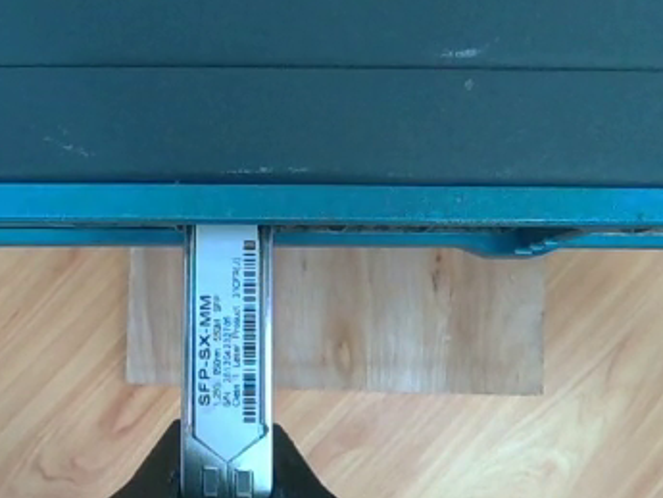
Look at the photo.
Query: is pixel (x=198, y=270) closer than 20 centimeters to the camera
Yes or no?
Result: yes
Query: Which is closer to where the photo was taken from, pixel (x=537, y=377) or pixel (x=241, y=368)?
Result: pixel (x=241, y=368)
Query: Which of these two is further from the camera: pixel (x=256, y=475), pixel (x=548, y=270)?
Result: pixel (x=548, y=270)
